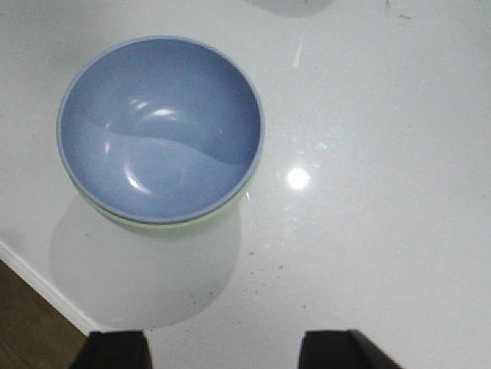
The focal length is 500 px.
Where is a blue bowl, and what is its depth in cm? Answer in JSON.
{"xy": [160, 123], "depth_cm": 39.0}
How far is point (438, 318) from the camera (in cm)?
34.9
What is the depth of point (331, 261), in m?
0.37
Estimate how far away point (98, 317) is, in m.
0.35
